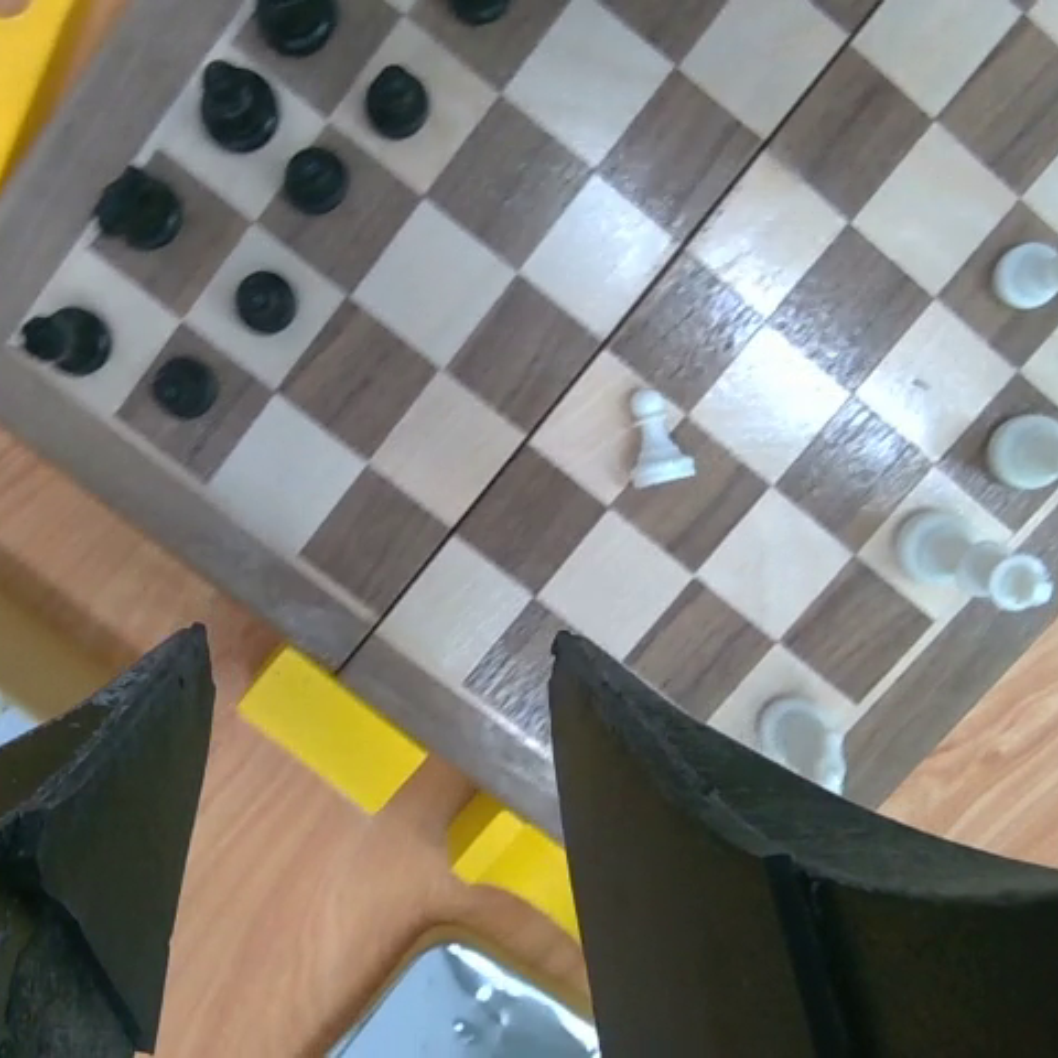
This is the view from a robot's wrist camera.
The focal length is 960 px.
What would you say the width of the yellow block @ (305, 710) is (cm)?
2 cm or so.
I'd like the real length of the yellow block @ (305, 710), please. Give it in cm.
I make the yellow block @ (305, 710) about 5 cm.
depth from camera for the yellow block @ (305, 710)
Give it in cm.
I'd estimate 26 cm.
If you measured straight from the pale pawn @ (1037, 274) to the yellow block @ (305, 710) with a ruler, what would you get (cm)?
They're about 21 cm apart.
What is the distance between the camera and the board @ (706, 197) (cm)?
About 24 cm from the camera.
